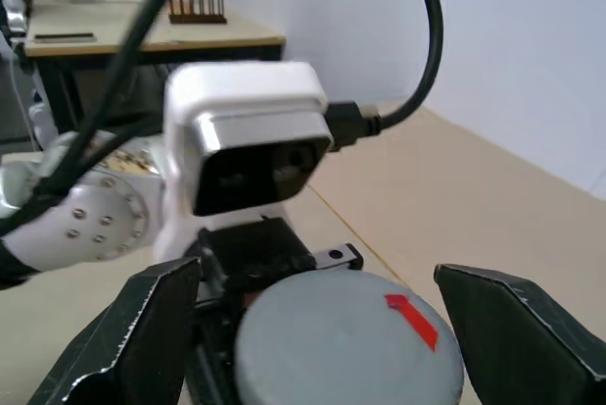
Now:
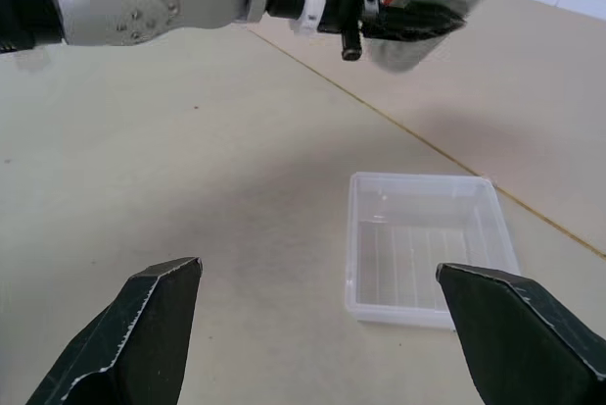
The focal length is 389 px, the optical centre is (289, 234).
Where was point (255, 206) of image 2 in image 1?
hidden
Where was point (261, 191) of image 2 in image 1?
hidden
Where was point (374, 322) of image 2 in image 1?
out of view
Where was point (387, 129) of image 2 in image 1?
hidden
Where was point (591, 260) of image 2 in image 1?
out of view
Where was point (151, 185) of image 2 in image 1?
hidden
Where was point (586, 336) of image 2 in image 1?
on the gripper
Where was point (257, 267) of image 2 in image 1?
out of view
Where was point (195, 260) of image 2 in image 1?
on the gripper
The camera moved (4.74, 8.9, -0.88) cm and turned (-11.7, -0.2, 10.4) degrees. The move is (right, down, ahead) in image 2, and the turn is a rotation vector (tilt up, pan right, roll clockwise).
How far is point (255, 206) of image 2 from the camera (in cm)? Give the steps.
Same point in image 1: hidden, so can't triangulate
Estimated depth ≈ 33.2 cm
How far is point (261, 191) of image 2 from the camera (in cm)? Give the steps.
Same point in image 1: hidden, so can't triangulate
Estimated depth ≈ 34.2 cm
